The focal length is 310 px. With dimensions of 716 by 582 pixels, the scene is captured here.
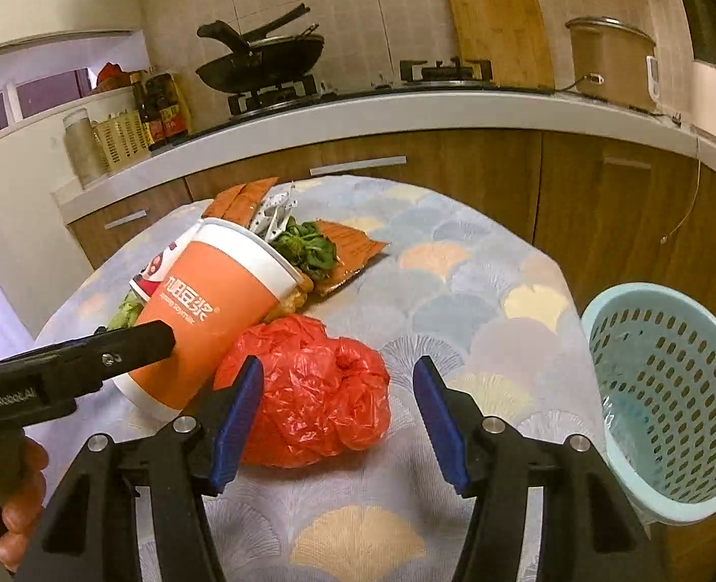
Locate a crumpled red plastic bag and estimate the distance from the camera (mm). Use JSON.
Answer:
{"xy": [311, 399], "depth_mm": 124}

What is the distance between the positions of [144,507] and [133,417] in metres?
0.069

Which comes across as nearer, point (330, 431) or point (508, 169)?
point (330, 431)

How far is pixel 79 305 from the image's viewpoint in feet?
0.930

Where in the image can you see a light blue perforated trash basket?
(668, 399)

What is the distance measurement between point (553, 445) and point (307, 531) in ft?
0.359

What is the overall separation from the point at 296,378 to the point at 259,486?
0.210 feet

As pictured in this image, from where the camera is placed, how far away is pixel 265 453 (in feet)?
0.381

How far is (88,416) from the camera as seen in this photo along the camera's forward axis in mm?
161

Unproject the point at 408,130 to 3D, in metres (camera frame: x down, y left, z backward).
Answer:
(-0.227, -0.074, -0.402)

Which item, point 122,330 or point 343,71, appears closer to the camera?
point 122,330

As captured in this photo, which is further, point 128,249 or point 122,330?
point 128,249

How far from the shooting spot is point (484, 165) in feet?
1.400

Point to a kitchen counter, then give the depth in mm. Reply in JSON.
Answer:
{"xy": [392, 109], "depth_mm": 377}

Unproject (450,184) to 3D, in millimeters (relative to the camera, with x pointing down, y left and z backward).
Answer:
(-163, -144, -452)

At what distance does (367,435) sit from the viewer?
0.386 ft

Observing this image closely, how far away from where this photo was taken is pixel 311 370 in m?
0.132

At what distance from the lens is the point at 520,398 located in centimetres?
14.7

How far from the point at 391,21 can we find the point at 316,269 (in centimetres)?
92.4

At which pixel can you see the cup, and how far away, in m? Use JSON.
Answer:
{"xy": [209, 308], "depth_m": 0.150}

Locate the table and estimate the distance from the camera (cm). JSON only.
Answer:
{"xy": [469, 282], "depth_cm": 22.3}

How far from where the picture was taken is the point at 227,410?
81 mm
